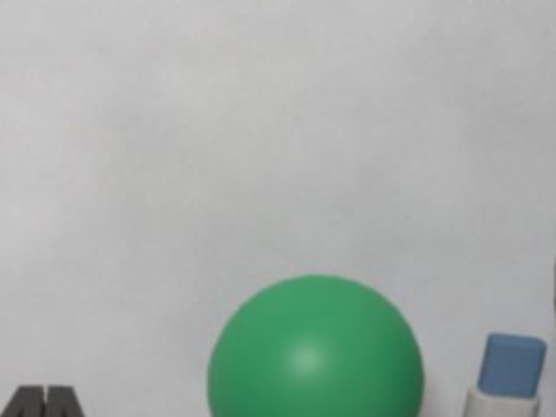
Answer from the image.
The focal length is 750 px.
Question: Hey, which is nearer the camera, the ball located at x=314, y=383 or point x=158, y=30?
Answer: the ball located at x=314, y=383

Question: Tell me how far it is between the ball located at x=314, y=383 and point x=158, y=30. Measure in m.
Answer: approximately 0.077 m

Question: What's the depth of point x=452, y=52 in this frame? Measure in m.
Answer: approximately 0.144 m

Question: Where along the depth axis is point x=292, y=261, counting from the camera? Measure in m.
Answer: approximately 0.153 m

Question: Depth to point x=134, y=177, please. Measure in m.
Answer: approximately 0.153 m

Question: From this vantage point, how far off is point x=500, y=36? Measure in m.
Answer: approximately 0.143 m

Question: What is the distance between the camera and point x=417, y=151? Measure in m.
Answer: approximately 0.148 m

